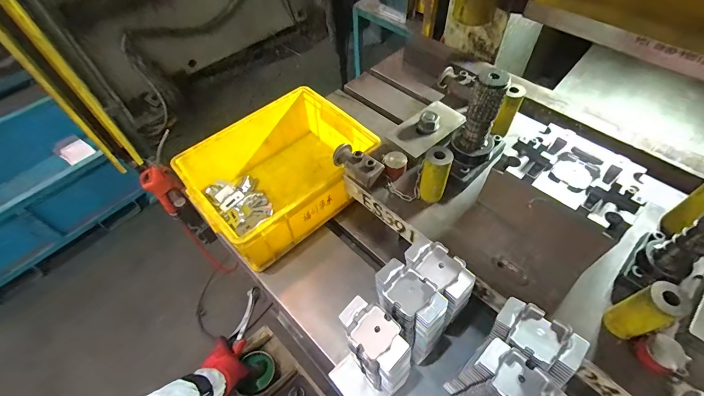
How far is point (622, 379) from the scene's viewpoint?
415 mm

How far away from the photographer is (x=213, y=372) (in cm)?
53.1

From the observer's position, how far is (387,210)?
1.882 ft

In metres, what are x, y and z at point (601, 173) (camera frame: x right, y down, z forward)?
(0.342, -0.033, 0.467)

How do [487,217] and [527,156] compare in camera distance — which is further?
[487,217]

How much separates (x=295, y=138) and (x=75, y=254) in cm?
176.6

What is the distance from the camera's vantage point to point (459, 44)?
0.969 meters

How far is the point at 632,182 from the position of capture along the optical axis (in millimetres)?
464

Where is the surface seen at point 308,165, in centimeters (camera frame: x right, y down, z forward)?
(-10.3, -7.8, 80.9)

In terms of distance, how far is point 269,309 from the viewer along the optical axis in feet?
2.882

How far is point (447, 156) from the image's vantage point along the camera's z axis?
0.506 m

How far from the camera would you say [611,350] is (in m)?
0.434

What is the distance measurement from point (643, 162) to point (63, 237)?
2378 millimetres

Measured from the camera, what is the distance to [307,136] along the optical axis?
86.5cm

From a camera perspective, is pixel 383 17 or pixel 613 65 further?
pixel 383 17

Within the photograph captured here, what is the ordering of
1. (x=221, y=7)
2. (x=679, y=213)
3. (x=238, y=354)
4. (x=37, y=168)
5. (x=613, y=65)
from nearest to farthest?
(x=679, y=213), (x=238, y=354), (x=613, y=65), (x=37, y=168), (x=221, y=7)

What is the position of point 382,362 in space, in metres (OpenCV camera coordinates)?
(0.034, 0.188, 0.389)

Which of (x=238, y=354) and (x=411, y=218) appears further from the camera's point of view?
(x=238, y=354)

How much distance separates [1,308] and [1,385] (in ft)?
1.749

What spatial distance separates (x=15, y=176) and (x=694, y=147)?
3103mm

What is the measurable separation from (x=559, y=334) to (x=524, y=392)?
3.10 inches

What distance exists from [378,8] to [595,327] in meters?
1.409

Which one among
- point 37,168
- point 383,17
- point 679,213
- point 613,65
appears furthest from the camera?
point 37,168
